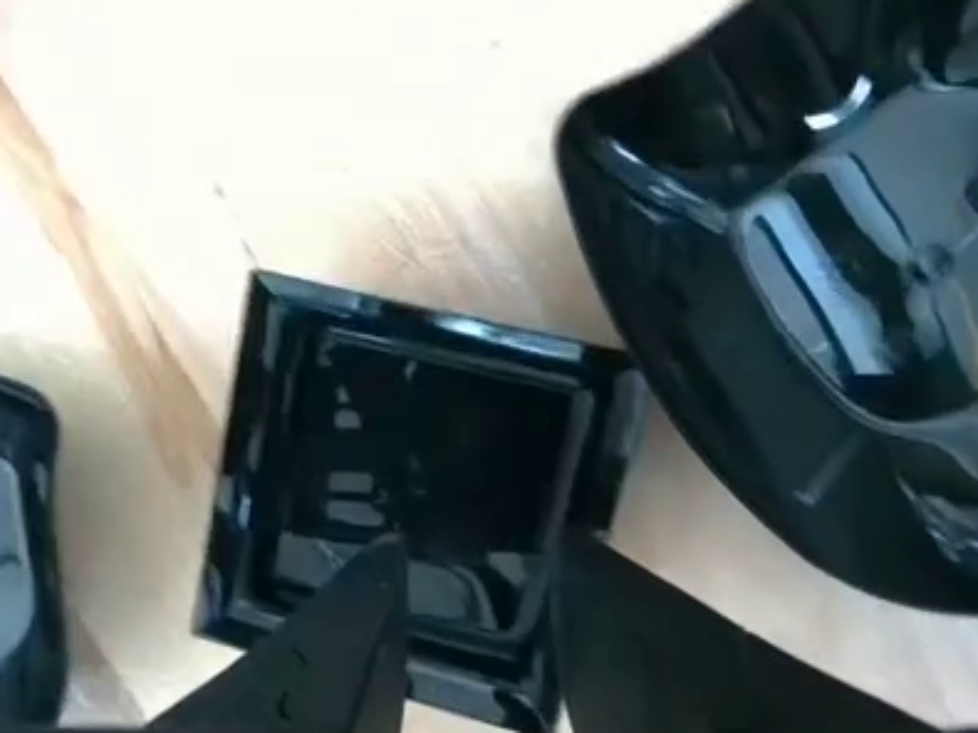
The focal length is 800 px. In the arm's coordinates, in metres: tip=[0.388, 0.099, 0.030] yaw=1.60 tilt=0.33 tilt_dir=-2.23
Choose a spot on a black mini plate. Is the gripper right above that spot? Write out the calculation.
Black mini plate: at (432, 429)
Where the gripper would land: (486, 534)
Offset right in the image ≈ -0.009 m
Offset up in the image ≈ 0.016 m
Image right, in the arm's axes = (cos(yaw), sin(yaw)) = (cos(1.60), sin(1.60)) = (-0.029, 1.000)
Image up, in the arm's axes = (-sin(yaw), cos(yaw)) = (-1.000, -0.029)
Move = offset right × image right + offset up × image up = -0.009 × (-0.029, 1.000) + 0.016 × (-1.000, -0.029) = (-0.016, -0.009) m
Goal = tip + move = (0.388, 0.099) + (-0.016, -0.009) = (0.372, 0.090) m
Length of the move = √((-0.016)² + (-0.009)²) = 0.018 m
Lined up (within 0.02 m)? 0.018 < 0.02, so yes
